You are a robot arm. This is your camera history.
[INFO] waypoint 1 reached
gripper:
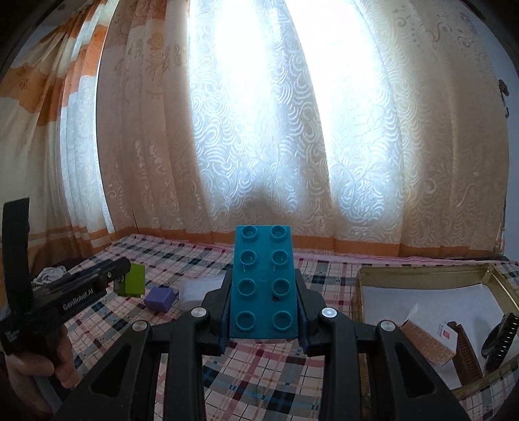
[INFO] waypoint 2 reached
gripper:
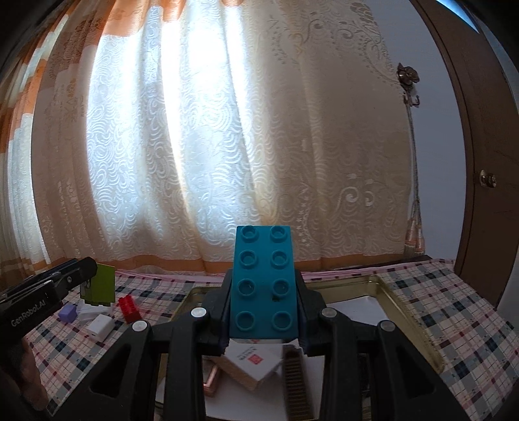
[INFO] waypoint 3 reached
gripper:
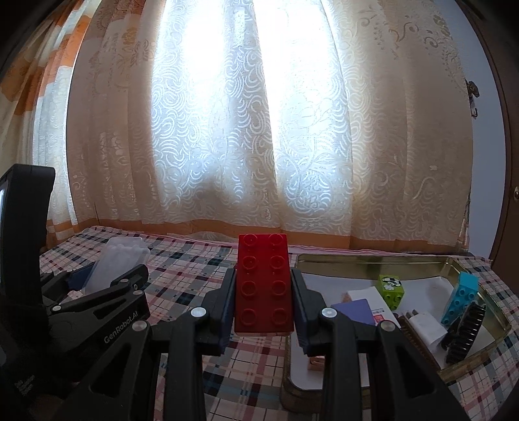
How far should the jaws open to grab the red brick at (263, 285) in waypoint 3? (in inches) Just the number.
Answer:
1.2
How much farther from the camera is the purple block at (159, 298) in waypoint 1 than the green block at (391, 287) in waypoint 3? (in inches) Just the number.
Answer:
1.9
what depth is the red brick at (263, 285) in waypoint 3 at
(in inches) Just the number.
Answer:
4.1
